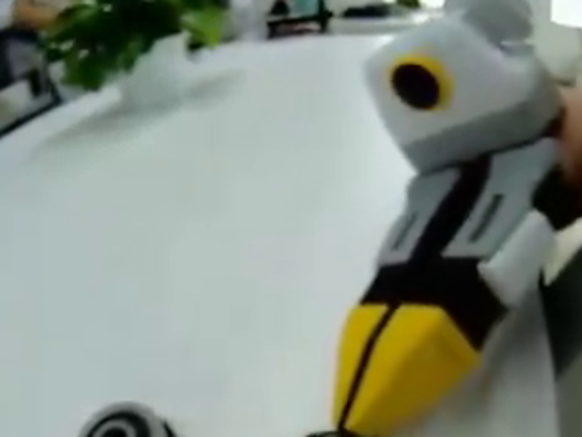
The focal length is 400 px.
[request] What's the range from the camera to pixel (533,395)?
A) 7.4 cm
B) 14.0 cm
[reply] B)
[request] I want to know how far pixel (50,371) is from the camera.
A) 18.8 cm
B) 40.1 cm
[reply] A)
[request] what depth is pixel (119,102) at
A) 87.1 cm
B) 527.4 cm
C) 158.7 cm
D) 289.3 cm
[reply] A)
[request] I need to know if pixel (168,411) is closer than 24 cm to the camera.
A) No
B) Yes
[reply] B)
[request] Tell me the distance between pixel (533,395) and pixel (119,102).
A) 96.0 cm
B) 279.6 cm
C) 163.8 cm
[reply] A)
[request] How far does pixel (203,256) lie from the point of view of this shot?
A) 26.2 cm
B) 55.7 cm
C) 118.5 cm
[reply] A)
